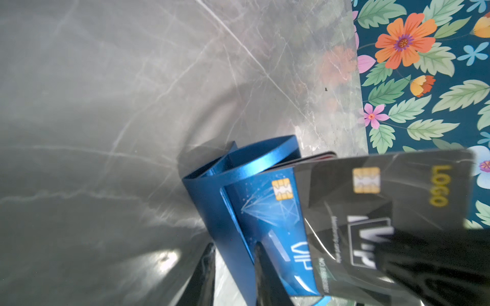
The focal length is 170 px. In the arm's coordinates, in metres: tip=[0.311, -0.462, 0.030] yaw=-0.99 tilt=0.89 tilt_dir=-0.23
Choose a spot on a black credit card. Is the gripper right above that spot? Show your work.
Black credit card: at (371, 202)
Where the gripper would land: (239, 249)
Offset right in the image ≈ 0.016 m
Offset up in the image ≈ 0.029 m
Image right, in the arm's axes = (cos(yaw), sin(yaw)) = (cos(-0.99), sin(-0.99)) = (0.549, -0.836)
Image up, in the arm's axes = (-sin(yaw), cos(yaw)) = (0.836, 0.549)
Move = offset right × image right + offset up × image up = 0.016 × (0.549, -0.836) + 0.029 × (0.836, 0.549) = (0.033, 0.003) m
Goal = tip + move = (0.311, -0.462) + (0.033, 0.003) = (0.344, -0.459) m
Distance to move = √(0.033² + 0.003²) = 0.033 m
Lined up (within 0.02 m)? 0.033 ≥ 0.02, so no
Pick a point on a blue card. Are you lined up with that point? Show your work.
Blue card: at (272, 211)
Where the gripper would land: (239, 249)
Offset right in the image ≈ 0.001 m
Offset up in the image ≈ 0.022 m
Image right, in the arm's axes = (cos(yaw), sin(yaw)) = (cos(-0.99), sin(-0.99)) = (0.549, -0.836)
Image up, in the arm's axes = (-sin(yaw), cos(yaw)) = (0.836, 0.549)
Move = offset right × image right + offset up × image up = 0.001 × (0.549, -0.836) + 0.022 × (0.836, 0.549) = (0.019, 0.011) m
Goal = tip + move = (0.311, -0.462) + (0.019, 0.011) = (0.330, -0.451) m
Distance to move = √(0.019² + 0.011²) = 0.022 m
Lined up (within 0.02 m)? 0.022 ≥ 0.02, so no
